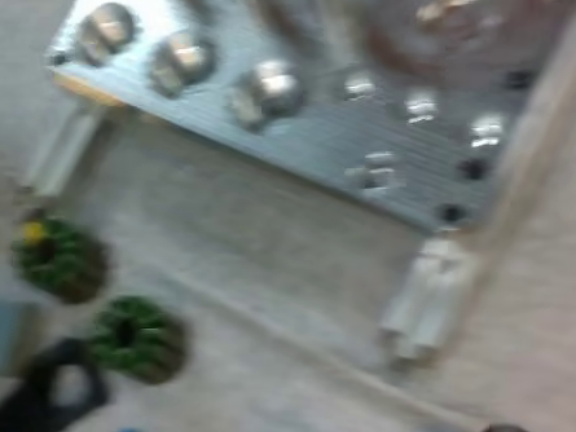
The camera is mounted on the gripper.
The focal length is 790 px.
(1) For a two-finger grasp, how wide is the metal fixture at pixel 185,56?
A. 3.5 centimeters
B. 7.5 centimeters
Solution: A
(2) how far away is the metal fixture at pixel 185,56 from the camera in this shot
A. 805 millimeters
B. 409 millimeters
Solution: B
